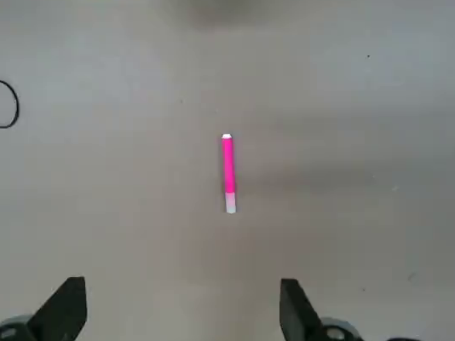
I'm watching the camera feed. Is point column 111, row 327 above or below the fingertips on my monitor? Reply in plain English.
In the shot, point column 111, row 327 is below the fingertips.

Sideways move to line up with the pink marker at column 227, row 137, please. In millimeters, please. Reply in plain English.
Approximately 41 millimetres right.

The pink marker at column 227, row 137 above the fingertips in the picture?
Yes.

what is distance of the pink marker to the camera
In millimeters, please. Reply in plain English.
It's roughly 535 millimetres from the lens.

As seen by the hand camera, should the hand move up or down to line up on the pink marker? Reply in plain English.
Shift up.

